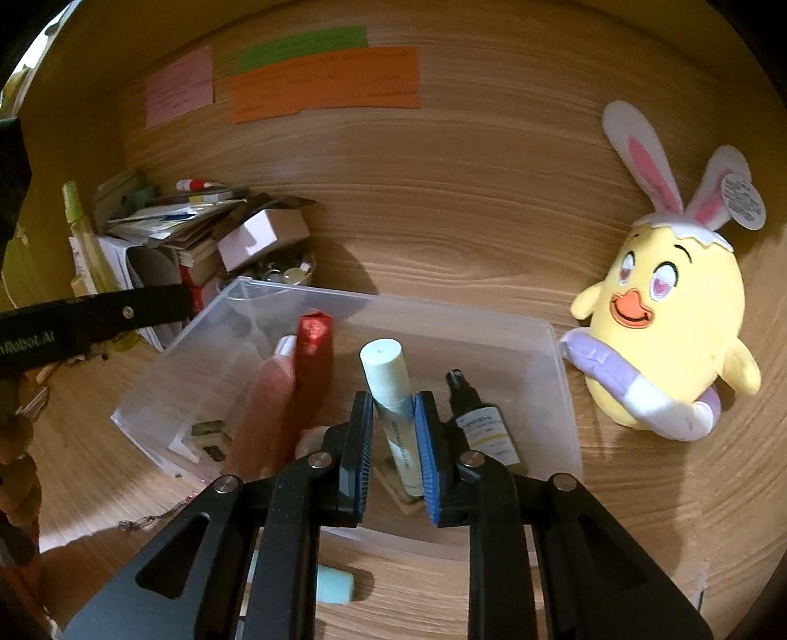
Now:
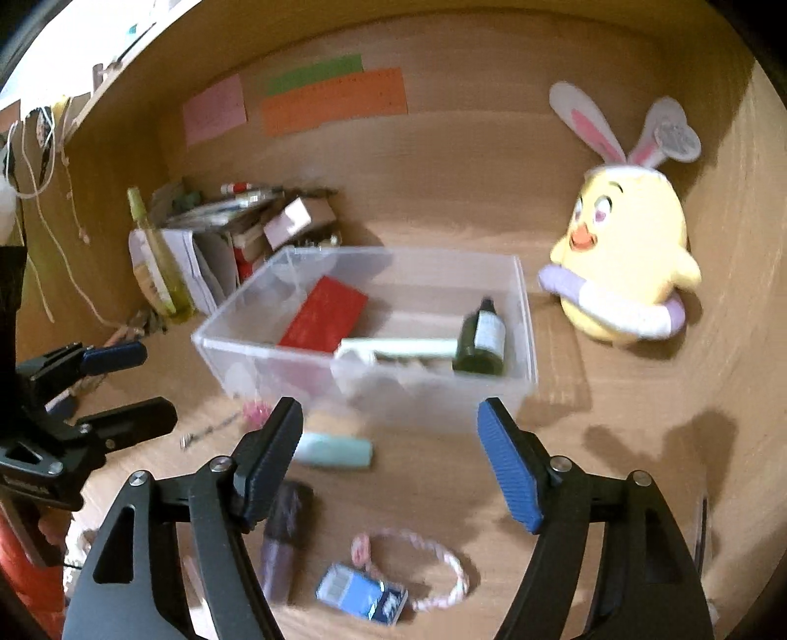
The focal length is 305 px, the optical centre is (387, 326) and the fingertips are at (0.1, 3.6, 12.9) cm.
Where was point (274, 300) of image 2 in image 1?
[228, 339]
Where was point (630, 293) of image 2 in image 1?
[677, 389]
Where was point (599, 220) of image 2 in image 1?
[658, 291]
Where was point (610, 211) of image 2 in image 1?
[675, 284]
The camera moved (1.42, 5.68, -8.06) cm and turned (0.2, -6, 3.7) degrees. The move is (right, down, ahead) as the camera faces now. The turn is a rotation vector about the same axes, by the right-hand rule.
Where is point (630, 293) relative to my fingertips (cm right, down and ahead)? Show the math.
In image 1: (677, 389)
Lens distortion: too large to triangulate
Depth by eye ≈ 18.8 cm
Right of the camera ≈ 19.7 cm
Down from the camera ≈ -2.7 cm
From the fingertips = (right, down, depth) − fingertips = (19.7, -2.7, 18.8) − (0.1, 3.6, 12.9) = (19.6, -6.3, 5.9) cm
Between the fingers? no
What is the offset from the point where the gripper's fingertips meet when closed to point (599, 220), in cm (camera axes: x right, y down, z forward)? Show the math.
In image 1: (658, 291)
Lens distortion: too large to triangulate
Depth by eye ≈ 20.7 cm
Right of the camera ≈ 18.5 cm
Down from the camera ≈ -9.3 cm
From the fingertips = (right, down, depth) − fingertips = (18.5, -9.3, 20.7) − (0.1, 3.6, 12.9) = (18.4, -12.9, 7.8) cm
Between the fingers? no
